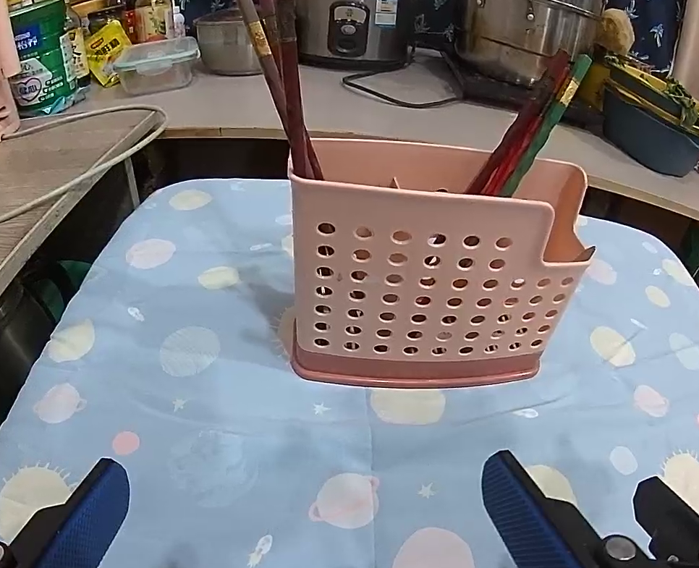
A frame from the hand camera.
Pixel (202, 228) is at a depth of 42.3 centimetres.
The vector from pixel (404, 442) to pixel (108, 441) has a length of 19.0 centimetres.
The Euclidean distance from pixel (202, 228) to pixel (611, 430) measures 40.4 centimetres.
